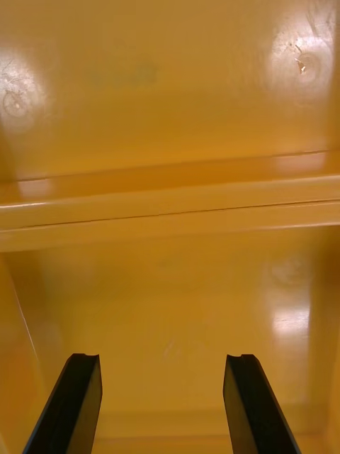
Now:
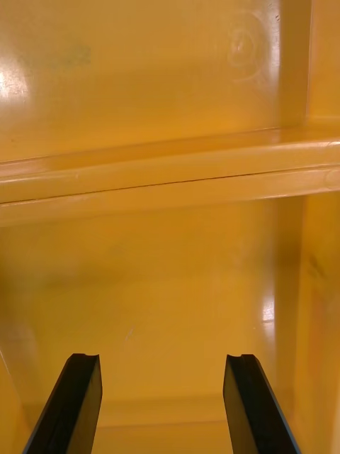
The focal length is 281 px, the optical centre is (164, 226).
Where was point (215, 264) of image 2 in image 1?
[259, 280]
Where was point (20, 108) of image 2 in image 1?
[81, 122]
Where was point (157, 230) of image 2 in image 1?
[205, 246]
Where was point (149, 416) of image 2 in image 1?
[179, 425]
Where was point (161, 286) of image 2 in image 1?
[204, 299]
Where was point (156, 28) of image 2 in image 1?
[224, 50]
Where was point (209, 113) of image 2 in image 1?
[267, 135]
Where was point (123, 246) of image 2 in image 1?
[170, 260]
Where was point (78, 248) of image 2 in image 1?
[126, 260]
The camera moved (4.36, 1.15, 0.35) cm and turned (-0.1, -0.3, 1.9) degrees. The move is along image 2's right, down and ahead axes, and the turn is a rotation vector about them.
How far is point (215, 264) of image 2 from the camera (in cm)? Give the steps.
In image 1: (259, 280)
Lens distortion: small
Without the rotation = (259, 280) rotated by (0.1, 0.3, -1.9) degrees = (262, 276)
Parallax in x = 262 - 215 = 47 px
Pixels from centre = 262 - 164 = 98 px
Depth = (focal length × move right - pixels from centre × move ahead) / parallax = (281 × 4.36 - 98 × 0.35) / 47 = (1225.16 - 34.3) / 47 = 1190.86 / 47 = 25.3 cm
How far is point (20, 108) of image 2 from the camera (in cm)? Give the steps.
In image 1: (81, 122)
Lens distortion: small
Without the rotation = (81, 122) rotated by (0.1, 0.3, -1.9) degrees = (79, 124)
Parallax in x = 79 - 20 = 59 px
Pixels from centre = 79 - 164 = -85 px
Depth = (focal length × move right - pixels from centre × move ahead) / parallax = (281 × 4.36 - (-85) × 0.35) / 59 = (1225.16 - (-29.75)) / 59 = 1254.91 / 59 = 21.3 cm
